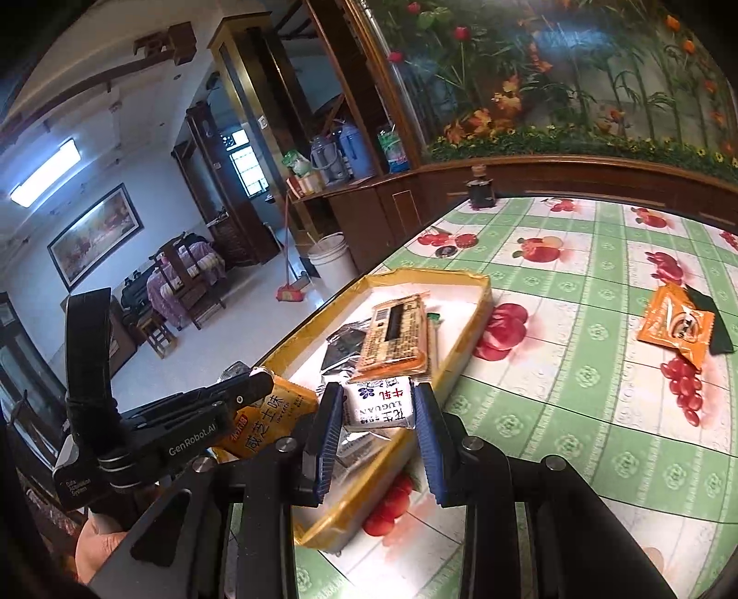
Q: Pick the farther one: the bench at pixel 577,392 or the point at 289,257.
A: point at 289,257
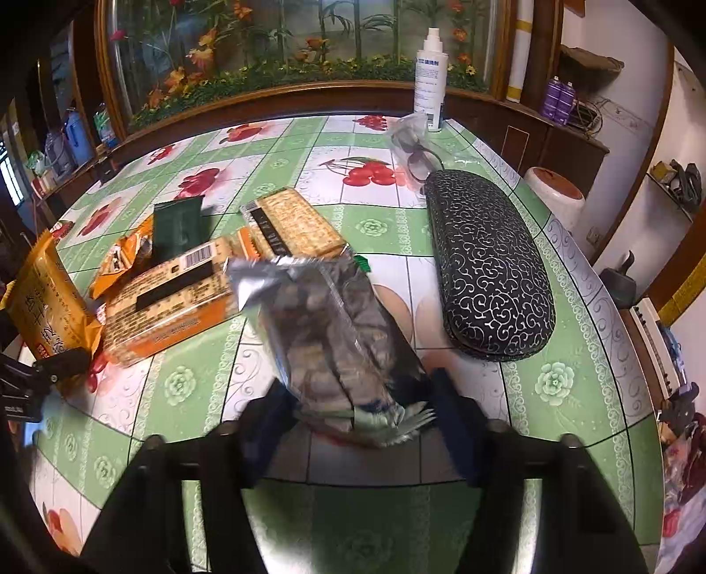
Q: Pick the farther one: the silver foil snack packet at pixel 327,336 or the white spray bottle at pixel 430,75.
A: white spray bottle
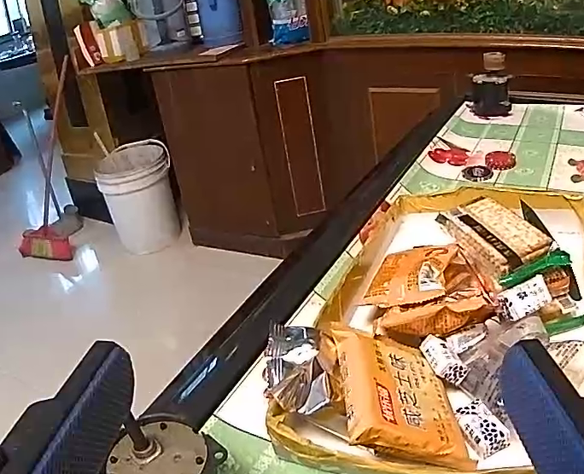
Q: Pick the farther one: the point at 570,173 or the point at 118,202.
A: point at 118,202
